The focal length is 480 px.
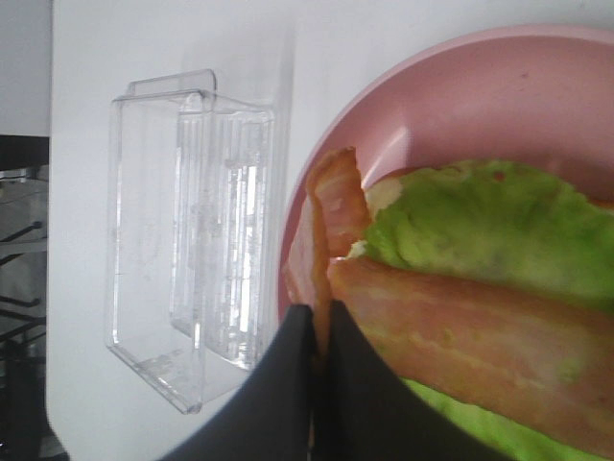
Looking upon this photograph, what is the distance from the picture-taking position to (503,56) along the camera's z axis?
164 mm

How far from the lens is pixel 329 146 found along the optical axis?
0.711 feet

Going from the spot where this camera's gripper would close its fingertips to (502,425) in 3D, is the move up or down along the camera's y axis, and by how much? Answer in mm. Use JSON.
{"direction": "down", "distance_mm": 41}

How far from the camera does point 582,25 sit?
166mm

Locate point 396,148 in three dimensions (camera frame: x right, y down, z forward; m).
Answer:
(0.040, -0.028, 0.211)

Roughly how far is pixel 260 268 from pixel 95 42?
0.361 meters

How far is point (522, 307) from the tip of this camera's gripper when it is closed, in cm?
7.7

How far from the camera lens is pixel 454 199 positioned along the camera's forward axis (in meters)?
0.169

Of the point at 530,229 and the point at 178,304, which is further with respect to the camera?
the point at 178,304

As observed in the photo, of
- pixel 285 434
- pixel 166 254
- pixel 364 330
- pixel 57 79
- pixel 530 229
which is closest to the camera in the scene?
pixel 285 434

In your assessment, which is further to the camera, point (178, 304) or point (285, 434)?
point (178, 304)

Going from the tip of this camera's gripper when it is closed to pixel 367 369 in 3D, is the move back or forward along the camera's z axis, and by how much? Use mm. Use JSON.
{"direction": "back", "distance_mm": 35}

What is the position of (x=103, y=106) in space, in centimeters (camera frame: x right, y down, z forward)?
(-21.3, -11.2, 50.5)

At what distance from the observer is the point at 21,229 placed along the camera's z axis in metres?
3.418

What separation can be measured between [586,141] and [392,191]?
0.068 m

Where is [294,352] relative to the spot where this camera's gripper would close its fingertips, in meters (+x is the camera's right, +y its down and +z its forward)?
(-0.003, -0.005, -0.028)

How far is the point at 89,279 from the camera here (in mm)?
546

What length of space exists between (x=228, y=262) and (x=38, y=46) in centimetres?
49.3

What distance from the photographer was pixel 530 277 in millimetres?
153

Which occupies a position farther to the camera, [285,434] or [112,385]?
[112,385]

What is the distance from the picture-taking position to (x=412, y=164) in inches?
8.24

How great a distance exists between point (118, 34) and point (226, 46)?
198 mm

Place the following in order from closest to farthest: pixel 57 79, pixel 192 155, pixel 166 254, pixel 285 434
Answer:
pixel 285 434 → pixel 192 155 → pixel 166 254 → pixel 57 79

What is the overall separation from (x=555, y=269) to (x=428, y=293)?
0.046 m

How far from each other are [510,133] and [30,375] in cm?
245.7

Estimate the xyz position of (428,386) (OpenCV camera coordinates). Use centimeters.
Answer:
(4.6, 6.6, 18.4)

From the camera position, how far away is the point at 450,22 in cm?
20.4
